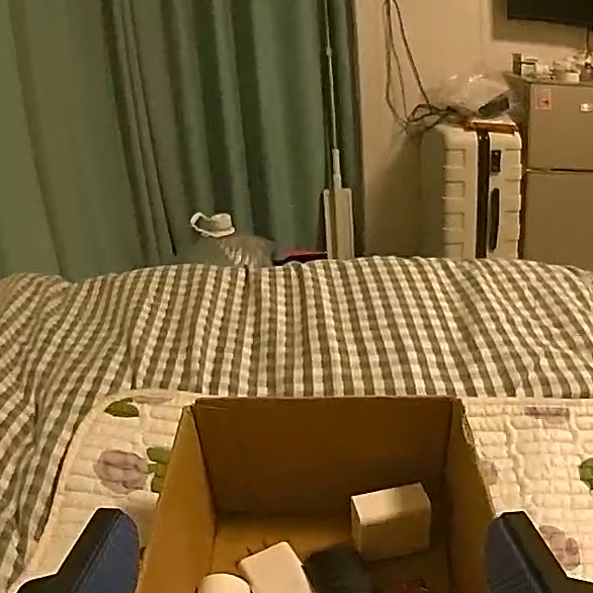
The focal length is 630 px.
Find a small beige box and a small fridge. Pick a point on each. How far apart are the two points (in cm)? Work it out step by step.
Small beige box: pixel (391, 518), depth: about 40.1 cm
Small fridge: pixel (576, 164), depth: about 187.9 cm
Difference in the image plane: about 113.9 cm
Depth difference = 187.9 - 40.1 = 147.8 cm
Distance = sqrt(difference in the image plane^2 + depth difference^2) = sqrt(113.9^2 + 147.8^2) = 186.6 cm
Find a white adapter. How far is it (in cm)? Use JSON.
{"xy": [274, 571], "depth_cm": 39.8}
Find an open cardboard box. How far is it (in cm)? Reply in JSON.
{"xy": [470, 478], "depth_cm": 36.6}
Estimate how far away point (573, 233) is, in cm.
200.1
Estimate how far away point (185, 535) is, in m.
0.378
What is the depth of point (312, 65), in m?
2.168
